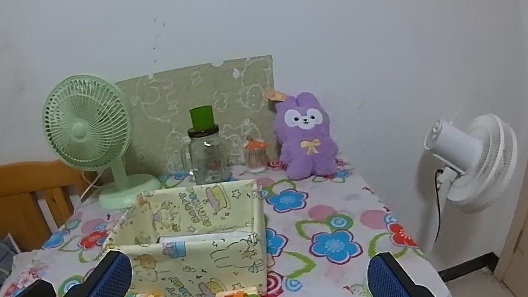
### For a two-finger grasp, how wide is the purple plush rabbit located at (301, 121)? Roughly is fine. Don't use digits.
twelve centimetres

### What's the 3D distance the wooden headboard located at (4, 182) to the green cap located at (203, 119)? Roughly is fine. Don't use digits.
eighty-one centimetres

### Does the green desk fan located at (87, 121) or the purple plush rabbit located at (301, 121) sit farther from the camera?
the purple plush rabbit

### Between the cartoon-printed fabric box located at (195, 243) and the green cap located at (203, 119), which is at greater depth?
the green cap

